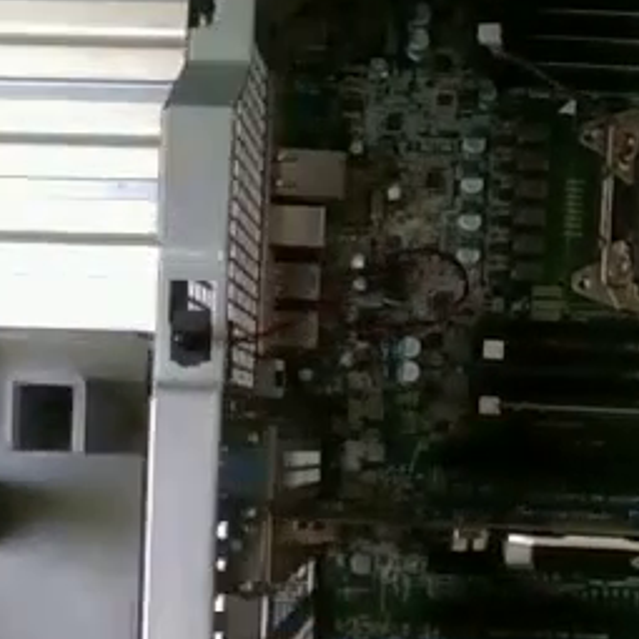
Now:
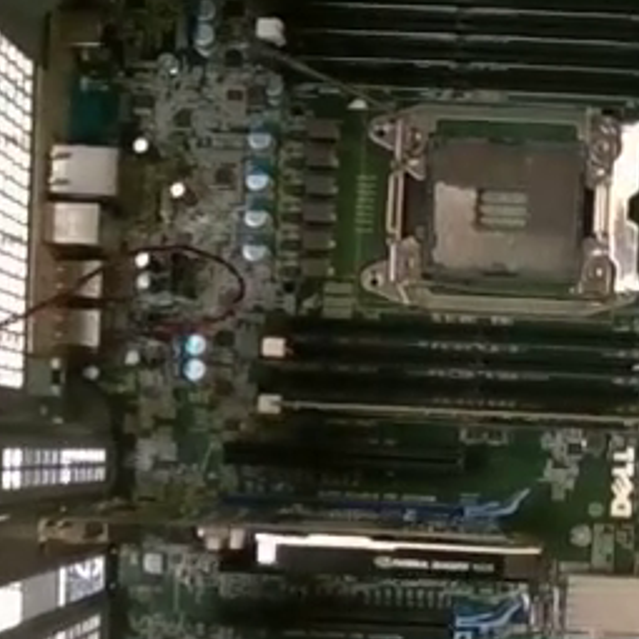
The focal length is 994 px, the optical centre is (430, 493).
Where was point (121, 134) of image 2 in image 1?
[334, 137]
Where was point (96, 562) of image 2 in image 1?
[310, 564]
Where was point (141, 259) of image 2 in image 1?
[357, 261]
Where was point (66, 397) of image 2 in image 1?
[286, 398]
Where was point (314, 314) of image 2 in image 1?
[522, 317]
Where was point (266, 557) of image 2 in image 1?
[517, 558]
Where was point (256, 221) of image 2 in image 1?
[471, 225]
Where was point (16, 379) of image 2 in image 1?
[250, 380]
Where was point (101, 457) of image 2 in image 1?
[318, 458]
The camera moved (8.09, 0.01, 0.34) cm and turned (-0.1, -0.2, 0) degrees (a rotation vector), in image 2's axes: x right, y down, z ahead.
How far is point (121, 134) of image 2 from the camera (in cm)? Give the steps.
Match in image 1: (334, 137)
Lens distortion: small
Corrected for the turn = (334, 137) rotated by (0.1, 0.2, 0) degrees = (337, 135)
Disparity in x = 337 − 121 = 216 px
Pixels from centre = 337 − 430 = -93 px
Depth = (focal length × move right − pixels from centre × move ahead) / disparity = (994 × 8.09 − (-93) × 0.34) / 216 = (8041.46 − (-31.62)) / 216 = 8073.08 / 216 = 37.4 cm
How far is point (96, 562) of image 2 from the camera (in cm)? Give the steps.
Match in image 1: (310, 564)
Lens distortion: small
Corrected for the turn = (310, 564) rotated by (0.1, 0.2, 0) degrees = (314, 562)
Disparity in x = 314 − 96 = 218 px
Pixels from centre = 314 − 430 = -116 px
Depth = (focal length × move right − pixels from centre × move ahead) / disparity = (994 × 8.09 − (-116) × 0.34) / 218 = (8041.46 − (-39.44)) / 218 = 8080.9 / 218 = 37.1 cm
